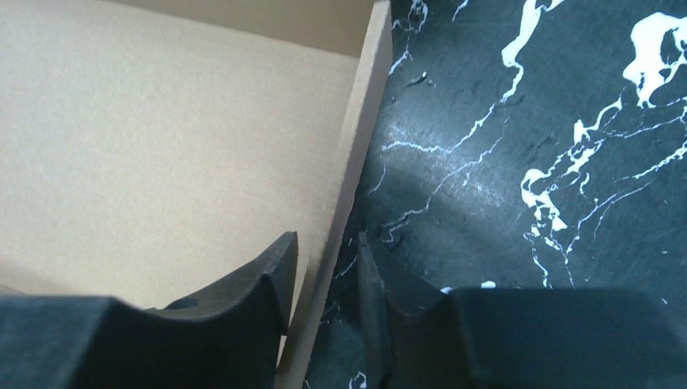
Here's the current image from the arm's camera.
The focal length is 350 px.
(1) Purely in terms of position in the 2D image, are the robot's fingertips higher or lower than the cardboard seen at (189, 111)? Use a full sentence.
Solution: In the 2D image, the robot's fingertips appear lower than the cardboard seen at (189, 111).
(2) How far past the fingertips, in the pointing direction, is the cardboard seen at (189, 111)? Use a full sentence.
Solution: The remaining forward travel before the fingers are even with the cardboard is 7.3 centimetres.
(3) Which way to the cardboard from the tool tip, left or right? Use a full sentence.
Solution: The cardboard lies to the gripper's left.
